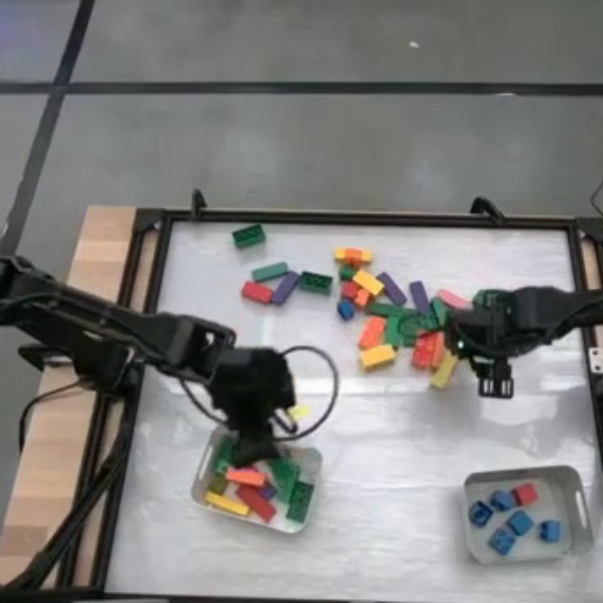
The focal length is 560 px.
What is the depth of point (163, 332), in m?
0.70
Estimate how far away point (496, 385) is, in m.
0.91
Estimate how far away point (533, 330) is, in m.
0.75
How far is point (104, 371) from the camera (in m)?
0.89
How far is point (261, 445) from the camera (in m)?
0.75
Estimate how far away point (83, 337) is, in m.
0.86
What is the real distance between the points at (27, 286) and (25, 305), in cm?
2.3
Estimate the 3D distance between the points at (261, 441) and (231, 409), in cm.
6.8
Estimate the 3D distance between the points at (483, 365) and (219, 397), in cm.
44.0
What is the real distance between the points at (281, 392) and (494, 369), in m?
0.36
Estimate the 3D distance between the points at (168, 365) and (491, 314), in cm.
44.8
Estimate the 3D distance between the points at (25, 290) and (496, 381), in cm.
68.0
